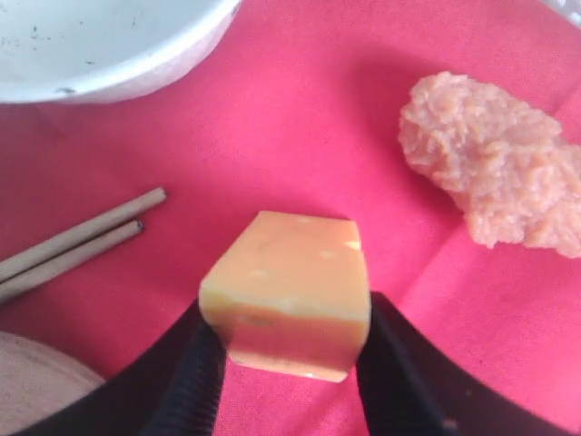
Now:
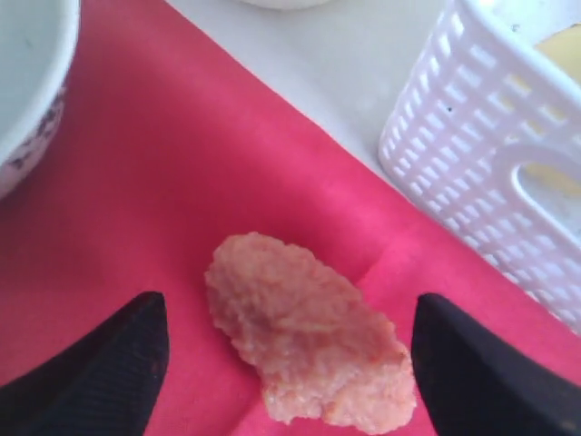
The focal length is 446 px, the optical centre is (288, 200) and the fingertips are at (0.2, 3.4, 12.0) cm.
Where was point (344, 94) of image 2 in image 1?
out of view
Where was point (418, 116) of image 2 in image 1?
out of view
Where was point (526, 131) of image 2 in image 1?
out of view
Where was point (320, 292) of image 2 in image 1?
[523, 122]
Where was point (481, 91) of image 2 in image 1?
out of view
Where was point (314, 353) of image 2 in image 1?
[528, 173]
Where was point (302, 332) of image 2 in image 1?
[513, 154]
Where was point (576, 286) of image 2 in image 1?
out of view
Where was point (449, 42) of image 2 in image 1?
out of view
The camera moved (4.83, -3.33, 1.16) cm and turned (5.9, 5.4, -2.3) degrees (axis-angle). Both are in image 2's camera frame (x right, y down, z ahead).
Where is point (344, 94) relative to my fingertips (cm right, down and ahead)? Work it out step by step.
Match in image 1: out of view, so can't triangulate
Depth by eye ≈ 18.1 cm
Right of the camera = (x - centre x) × depth / focal length = (344 - 288) × 18.1 / 446 = 2.3 cm
Down from the camera = (y - centre y) × depth / focal length = (94 - 200) × 18.1 / 446 = -4.3 cm
Offset = (right, down, depth) - fingertips = (2.3, -4.3, 18.1) - (0.2, 3.4, 12.0) = (2.1, -7.7, 6.1) cm
Is that point where the fingertips would close? no
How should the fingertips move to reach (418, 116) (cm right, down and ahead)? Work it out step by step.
Match in image 1: out of view, so can't triangulate
Depth by eye ≈ 13.2 cm
Right of the camera = (x - centre x) × depth / focal length = (418 - 288) × 13.2 / 446 = 3.8 cm
Down from the camera = (y - centre y) × depth / focal length = (116 - 200) × 13.2 / 446 = -2.5 cm
Offset = (right, down, depth) - fingertips = (3.8, -2.5, 13.2) - (0.2, 3.4, 12.0) = (3.6, -5.9, 1.2) cm
Is that point where the fingertips would close? no
